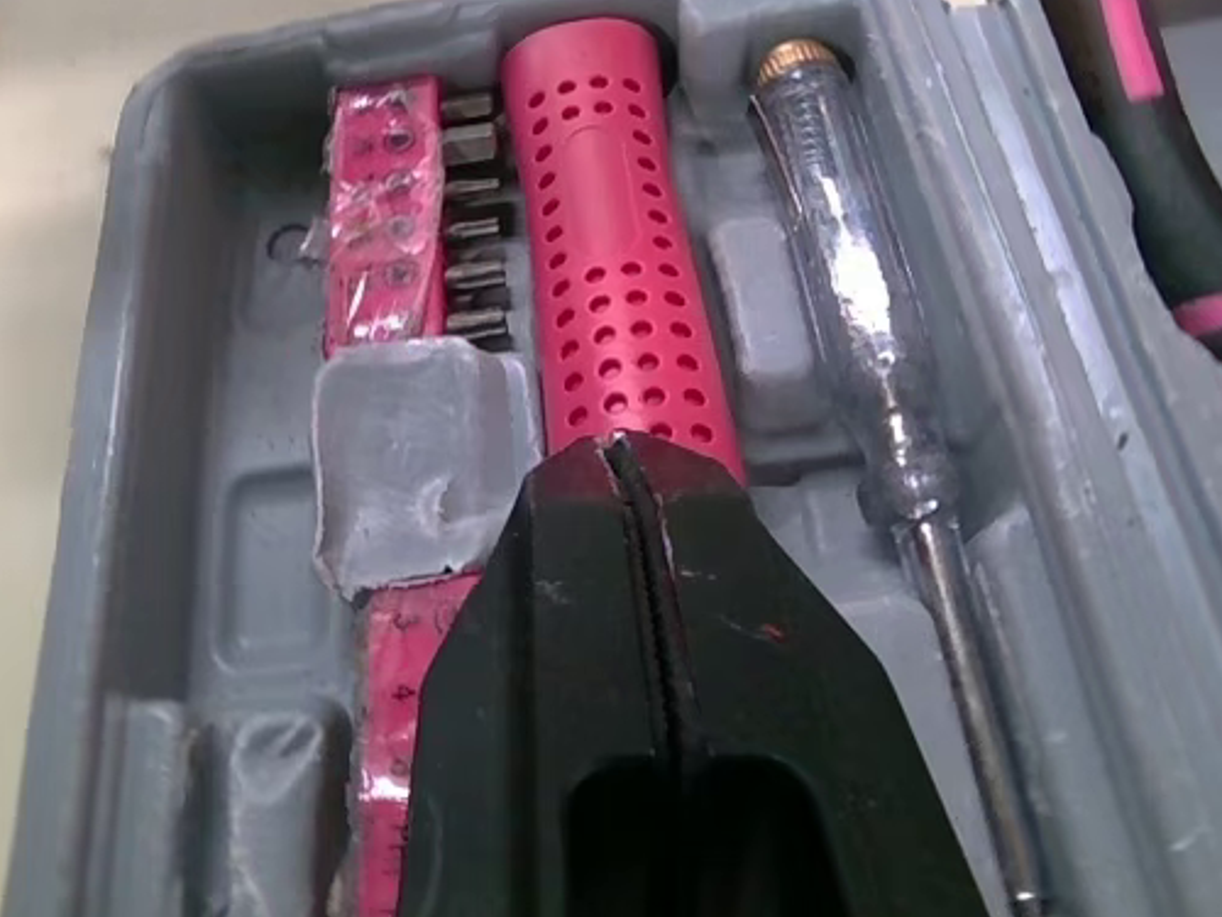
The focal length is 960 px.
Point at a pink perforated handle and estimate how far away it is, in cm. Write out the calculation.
Location: (612, 265)
Edges: (534, 274), (691, 244)
Size in pixels = √((691 − 534)² + (274 − 244)²) = 160 px
Actual size ≈ 2.0 cm
Depth = focal length × actual size ÷ size in pixels = 960 × 2.0 ÷ 160 = 12.0 cm
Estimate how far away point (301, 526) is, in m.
0.125
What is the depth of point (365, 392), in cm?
11.5
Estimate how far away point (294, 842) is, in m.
0.097
